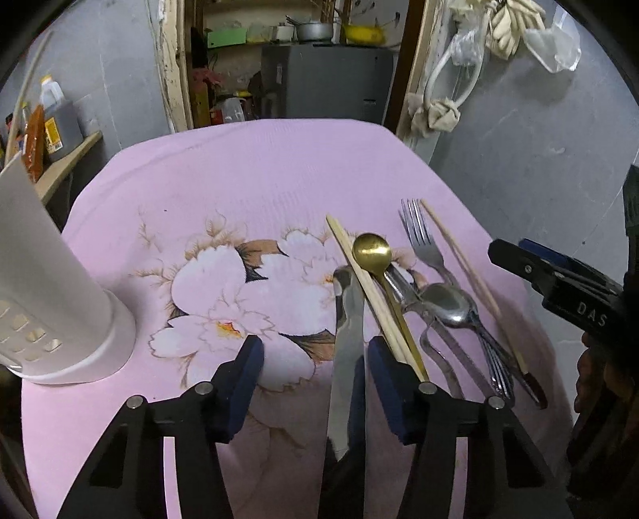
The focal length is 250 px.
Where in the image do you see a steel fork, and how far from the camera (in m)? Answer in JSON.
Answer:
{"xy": [421, 236], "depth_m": 0.194}

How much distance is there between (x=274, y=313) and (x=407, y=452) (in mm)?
106

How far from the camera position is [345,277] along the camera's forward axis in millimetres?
159

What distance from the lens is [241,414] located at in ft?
0.255

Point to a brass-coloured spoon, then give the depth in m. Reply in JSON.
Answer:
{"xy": [373, 251], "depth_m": 0.158}

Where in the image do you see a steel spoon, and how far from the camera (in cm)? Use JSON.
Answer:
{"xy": [451, 305], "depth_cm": 15.0}

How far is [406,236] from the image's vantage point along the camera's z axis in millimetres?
191

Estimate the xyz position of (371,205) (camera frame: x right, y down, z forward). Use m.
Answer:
(0.050, -0.065, 0.209)

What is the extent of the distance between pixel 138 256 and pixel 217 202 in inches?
3.13

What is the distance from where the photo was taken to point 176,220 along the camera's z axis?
17.3 centimetres

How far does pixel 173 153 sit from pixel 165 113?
0.384m

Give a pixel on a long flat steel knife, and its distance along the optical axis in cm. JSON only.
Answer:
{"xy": [348, 359], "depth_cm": 12.5}

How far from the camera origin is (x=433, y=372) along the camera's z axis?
12.2cm

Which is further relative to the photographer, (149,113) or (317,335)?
(149,113)

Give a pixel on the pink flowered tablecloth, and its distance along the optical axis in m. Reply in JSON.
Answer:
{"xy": [248, 187], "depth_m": 0.204}

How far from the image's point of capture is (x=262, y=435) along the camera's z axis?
9.8 cm

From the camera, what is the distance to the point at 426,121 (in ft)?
1.792

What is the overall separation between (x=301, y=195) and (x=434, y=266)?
12.4 centimetres

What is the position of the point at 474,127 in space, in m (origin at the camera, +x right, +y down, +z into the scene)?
(0.483, -0.460, 0.527)

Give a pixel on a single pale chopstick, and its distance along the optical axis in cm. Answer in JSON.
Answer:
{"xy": [475, 275], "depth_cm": 17.5}

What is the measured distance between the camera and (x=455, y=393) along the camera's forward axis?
11.4 centimetres

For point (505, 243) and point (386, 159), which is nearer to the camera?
point (505, 243)

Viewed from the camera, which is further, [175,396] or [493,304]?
[493,304]
